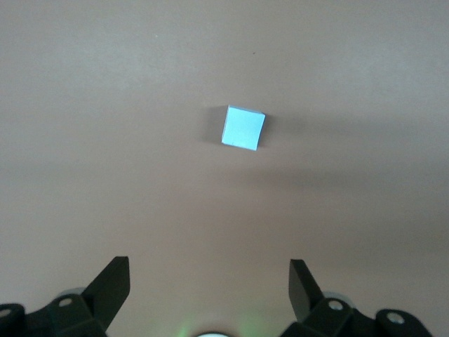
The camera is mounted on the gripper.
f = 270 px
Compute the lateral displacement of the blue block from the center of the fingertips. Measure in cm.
Right: 3.7 cm
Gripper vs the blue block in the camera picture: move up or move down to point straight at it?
Up
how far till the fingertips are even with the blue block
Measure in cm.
28.6 cm
